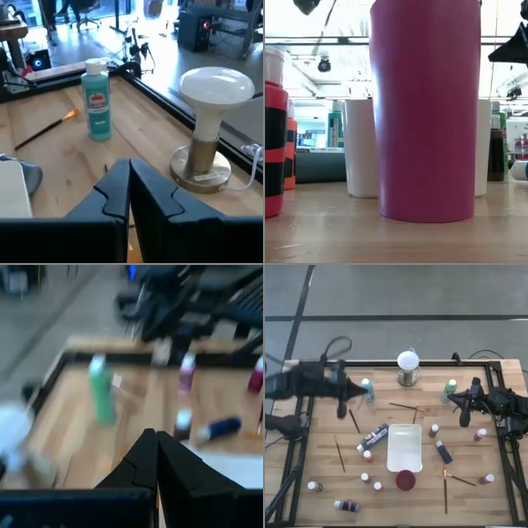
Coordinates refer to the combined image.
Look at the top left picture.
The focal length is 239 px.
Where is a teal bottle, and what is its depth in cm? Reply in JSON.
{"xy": [96, 101], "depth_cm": 43.9}
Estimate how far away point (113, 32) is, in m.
4.42
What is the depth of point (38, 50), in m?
2.21
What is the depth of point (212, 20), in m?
3.17
